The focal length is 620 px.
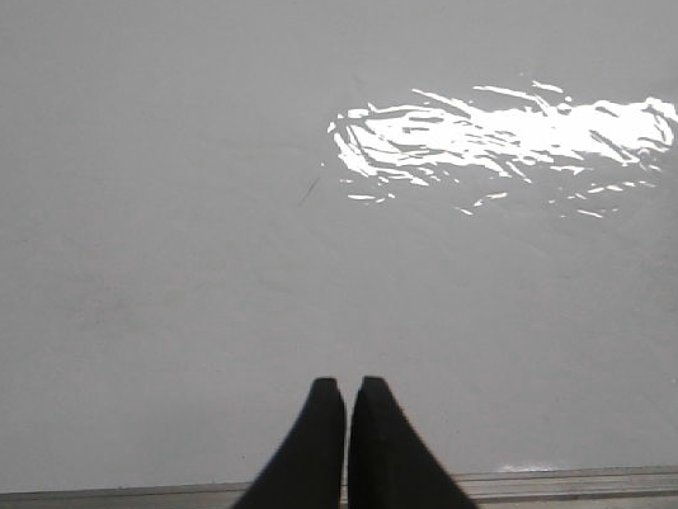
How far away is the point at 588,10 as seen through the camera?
0.319 m

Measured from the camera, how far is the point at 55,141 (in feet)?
0.932

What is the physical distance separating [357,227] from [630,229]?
0.408 ft

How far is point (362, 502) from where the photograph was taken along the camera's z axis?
91 millimetres

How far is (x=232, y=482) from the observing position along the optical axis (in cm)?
23.9

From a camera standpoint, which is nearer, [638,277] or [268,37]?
[638,277]

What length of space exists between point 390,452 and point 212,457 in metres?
0.173

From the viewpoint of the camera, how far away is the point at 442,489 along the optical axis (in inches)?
3.07

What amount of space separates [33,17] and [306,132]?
14.3cm

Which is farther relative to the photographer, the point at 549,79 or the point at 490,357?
the point at 549,79

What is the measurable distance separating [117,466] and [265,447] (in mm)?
55

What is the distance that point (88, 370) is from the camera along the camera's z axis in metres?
0.251

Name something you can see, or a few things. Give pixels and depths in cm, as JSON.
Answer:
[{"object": "board", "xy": [196, 220], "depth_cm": 27.6}]

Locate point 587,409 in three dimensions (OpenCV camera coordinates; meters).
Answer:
(0.101, 0.063, 0.255)

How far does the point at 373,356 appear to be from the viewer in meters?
0.259

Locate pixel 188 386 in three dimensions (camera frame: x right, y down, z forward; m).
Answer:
(-0.060, 0.052, 0.251)

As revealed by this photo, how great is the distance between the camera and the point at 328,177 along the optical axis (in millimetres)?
286

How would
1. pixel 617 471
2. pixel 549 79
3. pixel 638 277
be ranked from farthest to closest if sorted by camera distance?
pixel 549 79 → pixel 638 277 → pixel 617 471
